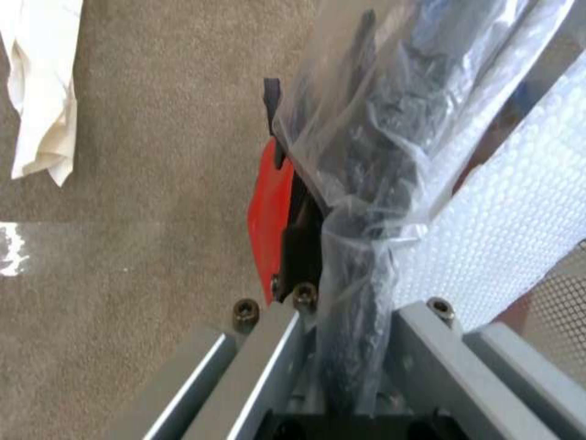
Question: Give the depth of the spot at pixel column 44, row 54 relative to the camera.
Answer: about 31 centimeters

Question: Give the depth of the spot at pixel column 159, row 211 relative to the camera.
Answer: about 37 centimeters

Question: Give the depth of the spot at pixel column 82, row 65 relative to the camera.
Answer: about 35 centimeters

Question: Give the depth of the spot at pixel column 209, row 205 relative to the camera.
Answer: about 40 centimeters

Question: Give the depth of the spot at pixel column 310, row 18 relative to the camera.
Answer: about 47 centimeters

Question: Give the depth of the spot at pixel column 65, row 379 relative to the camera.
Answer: about 33 centimeters

